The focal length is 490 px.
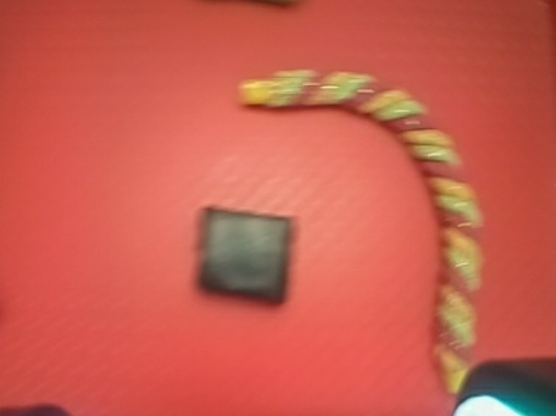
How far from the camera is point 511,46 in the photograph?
0.29 meters

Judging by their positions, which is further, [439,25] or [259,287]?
[439,25]

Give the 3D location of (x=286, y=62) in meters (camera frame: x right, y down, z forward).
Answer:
(0.004, -0.081, 0.278)

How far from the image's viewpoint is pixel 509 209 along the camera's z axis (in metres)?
0.27

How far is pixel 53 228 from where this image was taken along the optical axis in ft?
0.83

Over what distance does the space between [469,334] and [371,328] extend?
50mm

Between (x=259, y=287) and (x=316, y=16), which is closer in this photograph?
(x=259, y=287)

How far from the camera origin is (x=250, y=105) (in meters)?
0.27

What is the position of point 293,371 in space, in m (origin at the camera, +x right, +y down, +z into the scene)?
(0.008, 0.084, 0.244)

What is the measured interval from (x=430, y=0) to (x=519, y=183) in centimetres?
11.9

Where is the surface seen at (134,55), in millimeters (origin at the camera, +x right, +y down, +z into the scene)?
(-79, -84, 275)

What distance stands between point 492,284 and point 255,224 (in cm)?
13.4

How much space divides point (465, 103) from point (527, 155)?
1.80 inches

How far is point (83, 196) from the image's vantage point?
0.844ft

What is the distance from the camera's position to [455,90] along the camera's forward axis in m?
0.28

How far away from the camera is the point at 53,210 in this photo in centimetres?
25.5

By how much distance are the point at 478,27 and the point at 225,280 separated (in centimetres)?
20.9

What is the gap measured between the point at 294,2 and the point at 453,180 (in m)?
0.14

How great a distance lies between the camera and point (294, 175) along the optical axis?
26.5 centimetres

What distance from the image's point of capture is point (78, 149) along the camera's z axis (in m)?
0.26
